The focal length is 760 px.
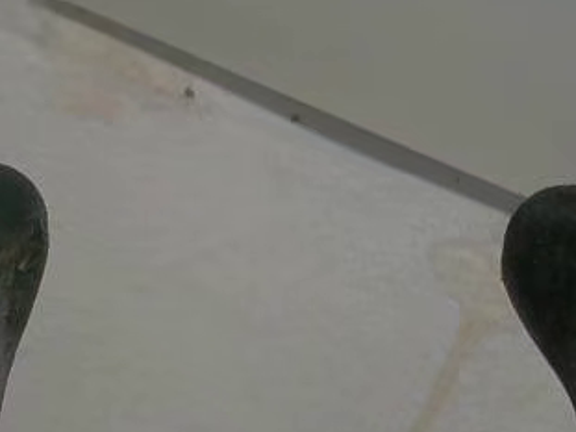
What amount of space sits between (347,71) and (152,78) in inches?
3.83

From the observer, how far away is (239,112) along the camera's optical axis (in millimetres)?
369

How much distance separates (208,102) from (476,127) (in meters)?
0.129

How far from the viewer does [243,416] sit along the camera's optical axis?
0.431 metres

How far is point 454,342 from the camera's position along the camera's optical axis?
0.396 m

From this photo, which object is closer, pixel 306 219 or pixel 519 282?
pixel 519 282

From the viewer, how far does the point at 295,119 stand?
0.366 m

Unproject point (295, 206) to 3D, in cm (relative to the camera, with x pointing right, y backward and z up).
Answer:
(0.3, -38.2, 0.5)

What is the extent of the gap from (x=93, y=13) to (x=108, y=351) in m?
0.190

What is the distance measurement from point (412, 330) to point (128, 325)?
15.4cm

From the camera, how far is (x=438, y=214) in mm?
373

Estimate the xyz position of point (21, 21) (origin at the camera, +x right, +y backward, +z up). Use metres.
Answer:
(-0.137, -0.369, 0.099)

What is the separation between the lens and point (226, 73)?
363mm

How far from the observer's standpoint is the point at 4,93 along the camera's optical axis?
38.5 centimetres

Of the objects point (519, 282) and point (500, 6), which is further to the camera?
point (500, 6)

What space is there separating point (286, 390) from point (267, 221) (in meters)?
0.098

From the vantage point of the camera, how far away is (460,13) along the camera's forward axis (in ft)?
1.099

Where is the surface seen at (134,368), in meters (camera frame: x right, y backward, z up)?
(-0.088, -0.431, -0.086)

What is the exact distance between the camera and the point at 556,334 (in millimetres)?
97

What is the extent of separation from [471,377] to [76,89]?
25.0 centimetres
